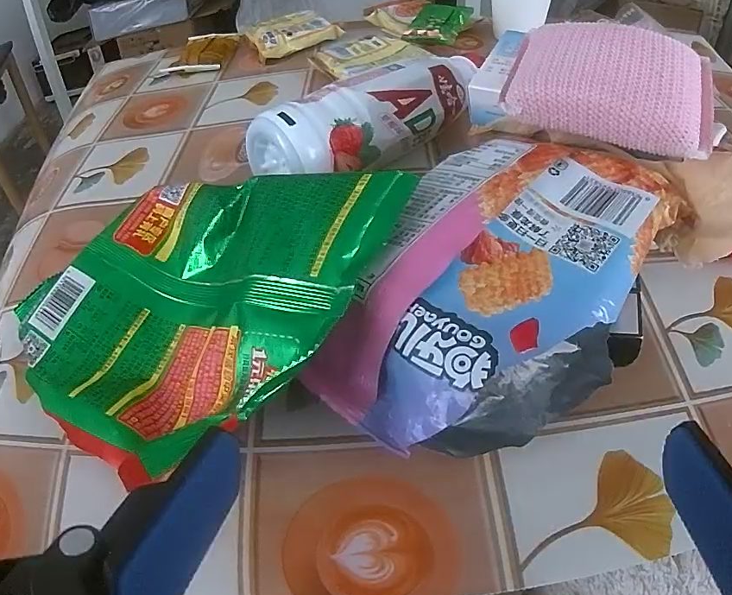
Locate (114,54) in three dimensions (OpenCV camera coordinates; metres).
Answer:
(-0.881, -0.792, 1.514)

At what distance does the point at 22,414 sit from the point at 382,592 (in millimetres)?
209

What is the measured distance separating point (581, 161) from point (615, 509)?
0.530ft

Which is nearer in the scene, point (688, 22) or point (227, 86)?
point (227, 86)

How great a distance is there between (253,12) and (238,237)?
1.284m

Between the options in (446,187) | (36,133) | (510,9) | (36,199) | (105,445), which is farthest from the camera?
(36,133)

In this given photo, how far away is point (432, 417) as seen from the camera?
0.179m

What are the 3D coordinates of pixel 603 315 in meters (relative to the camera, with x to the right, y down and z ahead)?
(0.090, 0.007, 0.188)

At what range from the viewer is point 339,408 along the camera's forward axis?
201 millimetres

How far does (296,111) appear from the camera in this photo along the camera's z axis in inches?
11.34

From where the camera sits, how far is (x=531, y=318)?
0.189 meters

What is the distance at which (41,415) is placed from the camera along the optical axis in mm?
239

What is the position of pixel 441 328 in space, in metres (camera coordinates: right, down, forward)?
(0.027, 0.011, 0.187)

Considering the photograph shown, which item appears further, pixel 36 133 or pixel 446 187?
pixel 36 133

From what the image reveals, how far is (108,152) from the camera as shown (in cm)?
41.8

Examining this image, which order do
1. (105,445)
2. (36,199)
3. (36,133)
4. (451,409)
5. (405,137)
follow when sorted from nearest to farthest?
(451,409) → (105,445) → (405,137) → (36,199) → (36,133)

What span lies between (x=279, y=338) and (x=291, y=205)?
69 mm

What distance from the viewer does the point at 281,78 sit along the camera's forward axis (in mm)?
478

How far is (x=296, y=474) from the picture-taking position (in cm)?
21.3

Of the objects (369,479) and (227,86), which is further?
(227,86)

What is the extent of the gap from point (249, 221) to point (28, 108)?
4.477 ft

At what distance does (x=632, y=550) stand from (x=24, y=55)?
2141mm

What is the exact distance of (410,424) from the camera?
0.606ft
